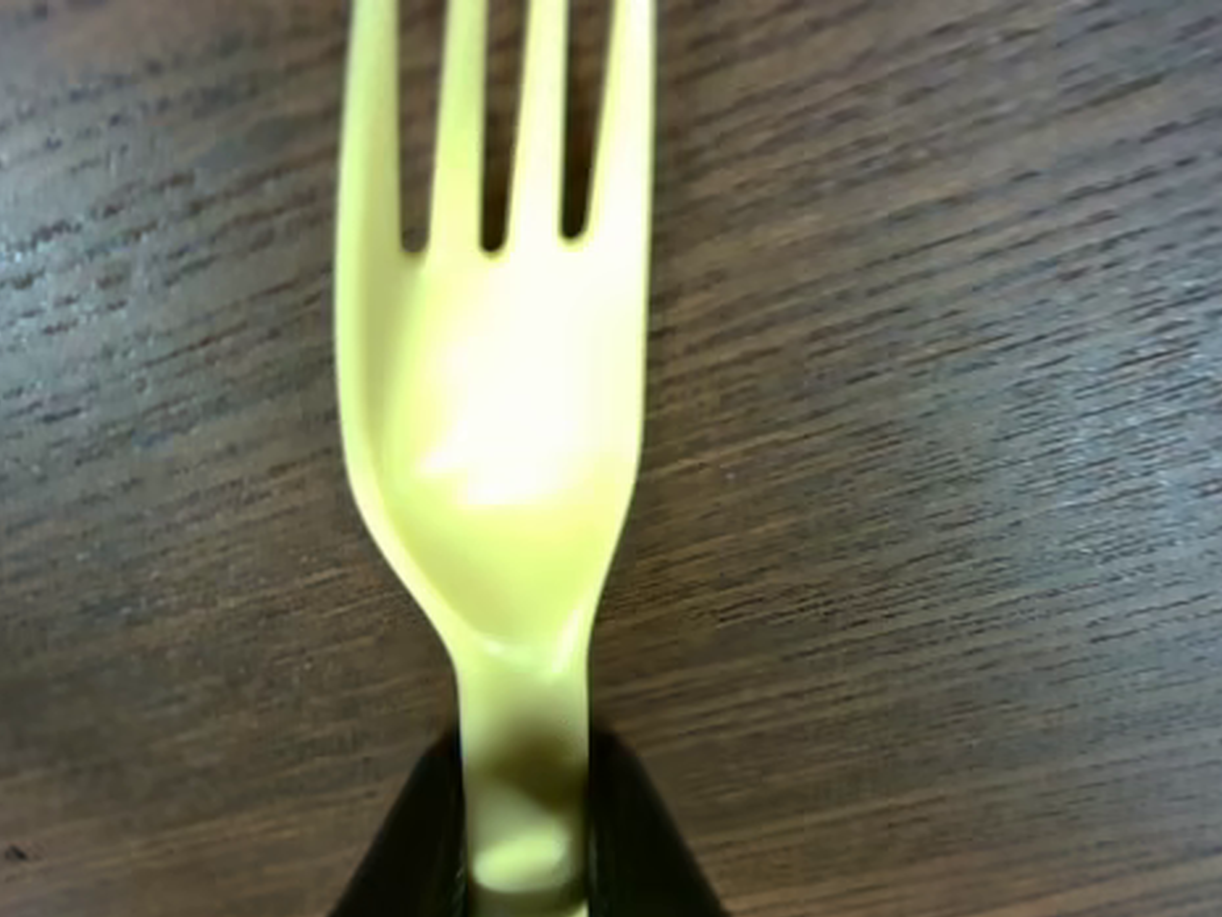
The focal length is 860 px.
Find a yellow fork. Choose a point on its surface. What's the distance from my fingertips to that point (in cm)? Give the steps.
Where the fingertips would meet: pixel (542, 782), depth: about 9.5 cm
Yellow fork: pixel (490, 340), depth: about 7.5 cm
Forward = object depth - fingertip depth = 7.5 - 9.5 = -2.0 cm
Right of the fingertips: about -0.5 cm
Down from the fingertips: about -4.6 cm
Total distance = sqrt(forward^2 + right^2 + down^2) = sqrt((-2.0)^2 + (-0.5)^2 + (-4.6)^2) = 5.0 cm
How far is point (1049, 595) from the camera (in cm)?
9.0
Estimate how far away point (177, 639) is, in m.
0.092
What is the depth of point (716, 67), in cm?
6.7
